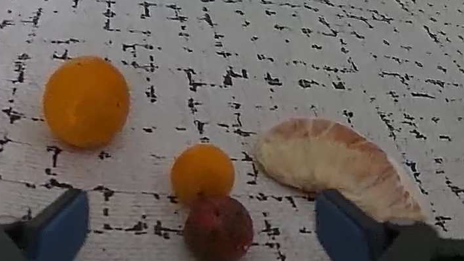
**If someone meant to list the red fruit seen at (218, 227) and the orange fruit seen at (84, 95) from left to right but mistakenly went right to left, which would they name first, the orange fruit seen at (84, 95) or the red fruit seen at (218, 227)?**
the red fruit

**Compared with the orange fruit seen at (84, 95), which side edge of the frame is the red fruit seen at (218, 227) closer to, right or left?**
right

